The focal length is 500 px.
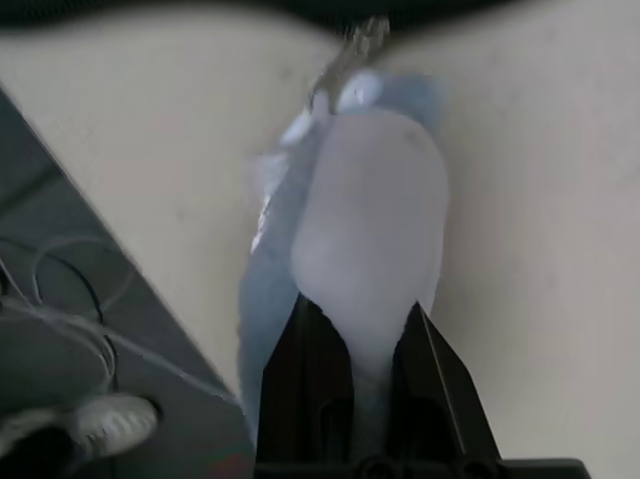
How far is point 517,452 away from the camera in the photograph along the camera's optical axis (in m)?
0.30

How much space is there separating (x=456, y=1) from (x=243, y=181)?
0.375ft

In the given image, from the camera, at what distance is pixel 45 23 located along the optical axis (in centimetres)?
18.5

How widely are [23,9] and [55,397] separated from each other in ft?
3.17

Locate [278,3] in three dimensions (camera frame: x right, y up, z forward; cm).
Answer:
(-1.6, 9.1, 19.2)

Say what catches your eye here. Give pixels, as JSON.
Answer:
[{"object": "plush charm", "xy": [363, 223]}]

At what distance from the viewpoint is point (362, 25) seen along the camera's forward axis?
199mm

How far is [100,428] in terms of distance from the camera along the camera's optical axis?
922 mm

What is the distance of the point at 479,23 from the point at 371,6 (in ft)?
0.15

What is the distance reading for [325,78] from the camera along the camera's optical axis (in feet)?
0.67

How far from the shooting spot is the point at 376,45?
0.20 m

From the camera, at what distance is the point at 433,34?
0.669 feet

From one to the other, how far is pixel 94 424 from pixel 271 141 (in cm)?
91.0

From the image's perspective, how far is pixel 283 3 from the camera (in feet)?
0.63

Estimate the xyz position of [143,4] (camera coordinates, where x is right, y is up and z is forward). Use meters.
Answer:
(-0.065, 0.087, 0.186)
